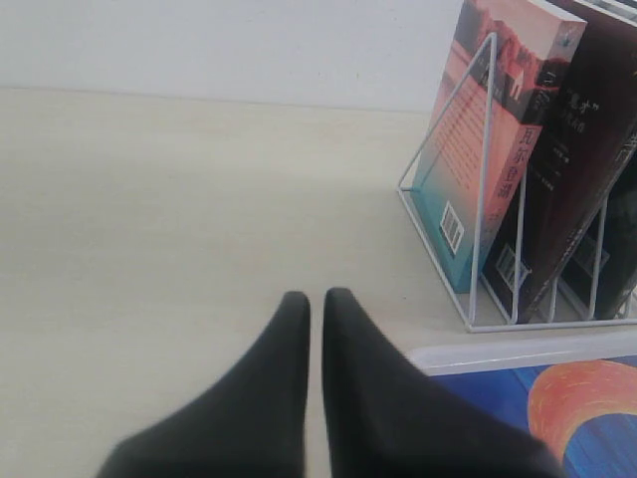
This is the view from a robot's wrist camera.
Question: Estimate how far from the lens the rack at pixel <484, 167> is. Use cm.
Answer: 36.4

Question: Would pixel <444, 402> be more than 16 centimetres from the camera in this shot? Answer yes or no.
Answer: no

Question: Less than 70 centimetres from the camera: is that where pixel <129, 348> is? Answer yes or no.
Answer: yes

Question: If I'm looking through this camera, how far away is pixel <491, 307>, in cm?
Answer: 39.7

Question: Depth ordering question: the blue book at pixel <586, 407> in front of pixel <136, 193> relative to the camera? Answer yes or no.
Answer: yes

